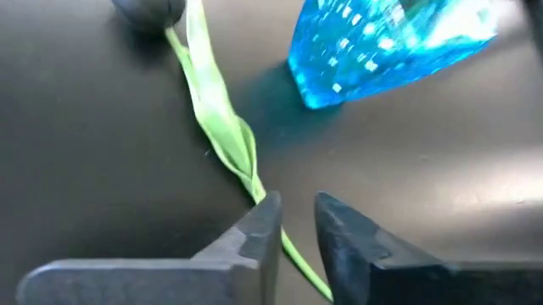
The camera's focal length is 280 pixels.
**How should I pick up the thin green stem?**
Gently, without crushing it

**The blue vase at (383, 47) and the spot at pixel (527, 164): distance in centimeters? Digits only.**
31.9

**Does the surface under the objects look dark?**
Yes, the surface looks dark.

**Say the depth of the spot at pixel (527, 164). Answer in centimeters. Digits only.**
31.0

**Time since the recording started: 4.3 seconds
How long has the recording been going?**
4.3 seconds

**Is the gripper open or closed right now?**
Slightly open

